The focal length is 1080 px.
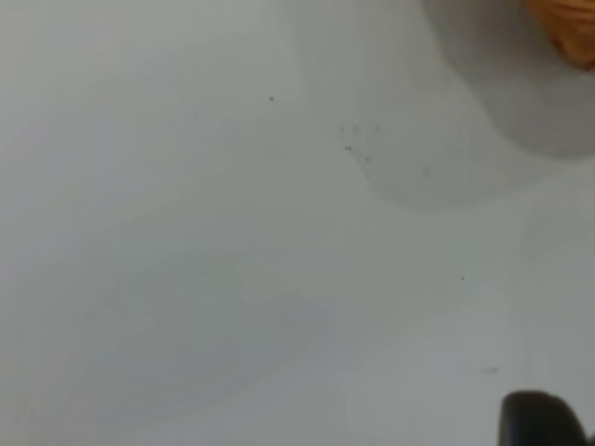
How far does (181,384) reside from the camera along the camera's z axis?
419 mm

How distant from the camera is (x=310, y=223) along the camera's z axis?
1.478 ft

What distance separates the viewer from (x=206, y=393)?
0.417m

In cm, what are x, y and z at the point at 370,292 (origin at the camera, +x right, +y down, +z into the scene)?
(3.0, 2.8, 43.6)

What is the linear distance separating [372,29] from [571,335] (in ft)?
0.548

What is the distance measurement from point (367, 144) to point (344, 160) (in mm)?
13

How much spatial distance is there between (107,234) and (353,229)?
0.101 meters

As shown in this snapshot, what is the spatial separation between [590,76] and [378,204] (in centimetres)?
11.8

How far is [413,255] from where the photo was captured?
0.444 m

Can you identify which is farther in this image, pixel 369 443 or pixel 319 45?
pixel 319 45

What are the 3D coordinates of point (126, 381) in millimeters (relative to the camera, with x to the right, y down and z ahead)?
(-66, 61, 420)

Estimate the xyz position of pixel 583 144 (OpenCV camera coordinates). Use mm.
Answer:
(124, -34, 468)

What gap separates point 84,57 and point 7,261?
101 mm

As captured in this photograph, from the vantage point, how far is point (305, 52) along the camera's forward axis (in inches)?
19.28

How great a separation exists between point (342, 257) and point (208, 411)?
8.3 cm

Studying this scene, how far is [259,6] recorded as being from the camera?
0.501m

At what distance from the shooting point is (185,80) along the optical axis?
482mm

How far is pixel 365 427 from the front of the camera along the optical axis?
0.410 metres

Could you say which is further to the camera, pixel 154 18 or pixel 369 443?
pixel 154 18

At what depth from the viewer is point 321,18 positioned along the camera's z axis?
498 millimetres
